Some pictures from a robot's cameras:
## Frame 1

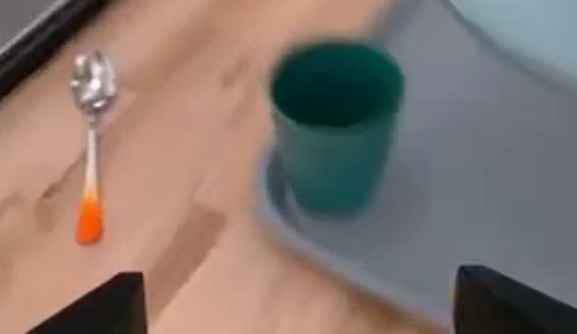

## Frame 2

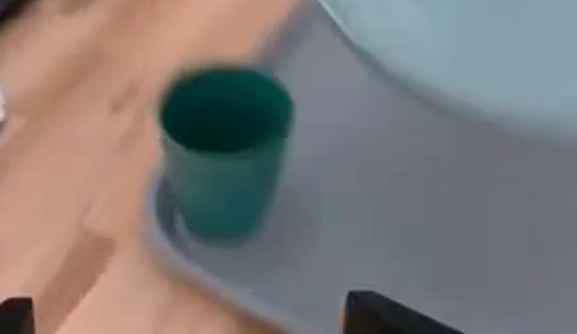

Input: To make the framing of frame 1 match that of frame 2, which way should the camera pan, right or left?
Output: right
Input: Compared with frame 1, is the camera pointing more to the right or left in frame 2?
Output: right
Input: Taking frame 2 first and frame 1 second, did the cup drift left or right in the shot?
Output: right
